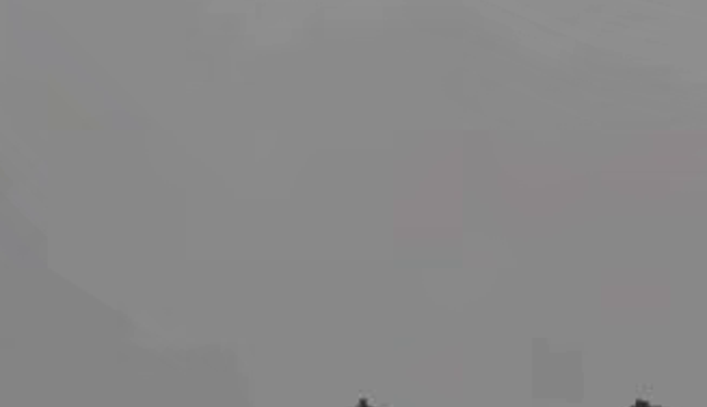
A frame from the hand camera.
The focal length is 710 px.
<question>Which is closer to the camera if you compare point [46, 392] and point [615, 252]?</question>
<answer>Point [615, 252].</answer>
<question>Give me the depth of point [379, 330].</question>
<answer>65.8 cm.</answer>
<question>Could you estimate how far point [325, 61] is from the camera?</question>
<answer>68.5 cm.</answer>
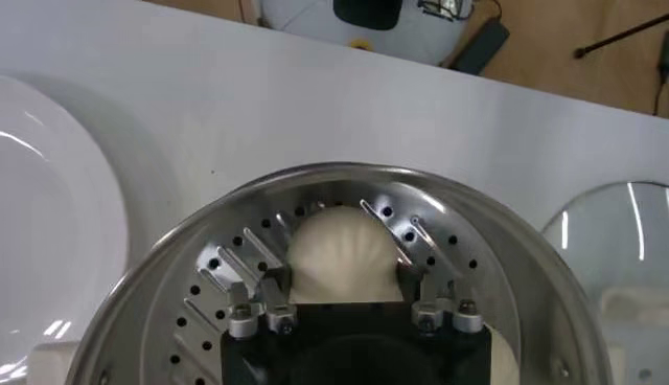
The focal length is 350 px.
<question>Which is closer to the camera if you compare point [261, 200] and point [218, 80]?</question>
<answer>Point [261, 200].</answer>
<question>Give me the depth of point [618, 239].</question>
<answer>43.5 cm.</answer>
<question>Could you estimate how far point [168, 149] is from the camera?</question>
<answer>36.8 cm.</answer>
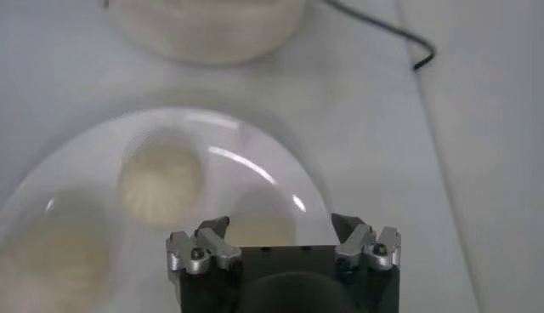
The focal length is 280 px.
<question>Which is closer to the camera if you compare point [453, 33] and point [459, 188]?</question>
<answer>Point [459, 188].</answer>
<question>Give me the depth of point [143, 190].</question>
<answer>28.9 cm.</answer>
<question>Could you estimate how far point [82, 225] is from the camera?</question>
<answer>26.7 cm.</answer>
